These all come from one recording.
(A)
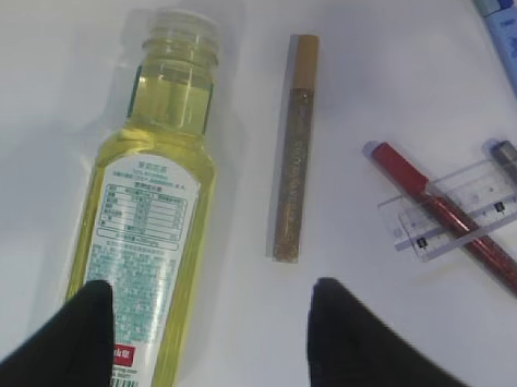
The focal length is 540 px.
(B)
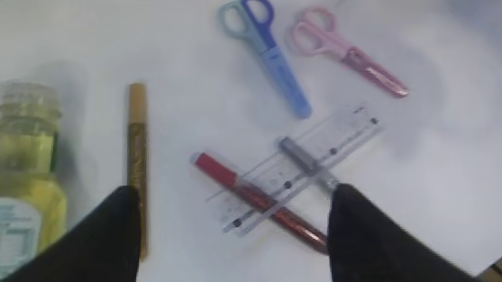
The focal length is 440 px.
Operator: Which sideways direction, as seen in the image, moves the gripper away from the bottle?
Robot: Right.
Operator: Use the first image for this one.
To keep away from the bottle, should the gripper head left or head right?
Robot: Right.
